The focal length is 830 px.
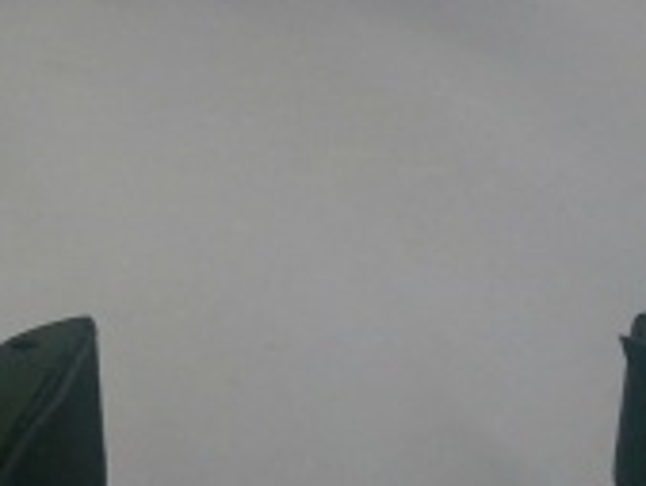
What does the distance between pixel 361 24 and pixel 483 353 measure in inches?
5.87

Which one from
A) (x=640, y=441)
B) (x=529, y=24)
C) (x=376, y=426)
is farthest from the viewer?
(x=529, y=24)

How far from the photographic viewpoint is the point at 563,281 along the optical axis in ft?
0.73

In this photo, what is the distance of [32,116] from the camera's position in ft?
0.82

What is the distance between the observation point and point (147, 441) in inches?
6.92

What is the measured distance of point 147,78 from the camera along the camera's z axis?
271 mm

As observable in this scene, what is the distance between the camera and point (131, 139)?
0.814 feet

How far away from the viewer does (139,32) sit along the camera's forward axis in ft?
0.95

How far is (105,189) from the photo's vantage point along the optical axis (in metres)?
0.23

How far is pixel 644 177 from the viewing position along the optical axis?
259 millimetres

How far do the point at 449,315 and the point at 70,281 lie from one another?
0.313 feet

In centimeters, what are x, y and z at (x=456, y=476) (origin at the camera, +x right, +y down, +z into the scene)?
(2.9, 5.1, 17.8)

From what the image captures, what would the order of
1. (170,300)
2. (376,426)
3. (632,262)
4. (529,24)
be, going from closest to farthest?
(376,426) < (170,300) < (632,262) < (529,24)

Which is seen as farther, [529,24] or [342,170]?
[529,24]

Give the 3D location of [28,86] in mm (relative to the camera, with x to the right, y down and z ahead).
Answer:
(-92, -49, 261)

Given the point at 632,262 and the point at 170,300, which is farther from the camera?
the point at 632,262

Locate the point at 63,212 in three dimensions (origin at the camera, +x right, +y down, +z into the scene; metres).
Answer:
(-0.070, -0.008, 0.223)

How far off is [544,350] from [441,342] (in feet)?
0.08

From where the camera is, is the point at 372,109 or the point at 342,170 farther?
the point at 372,109

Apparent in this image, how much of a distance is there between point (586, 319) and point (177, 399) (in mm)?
106

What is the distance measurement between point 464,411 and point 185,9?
0.18 m

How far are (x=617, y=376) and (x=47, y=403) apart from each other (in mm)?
159

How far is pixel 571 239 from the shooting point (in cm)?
23.6
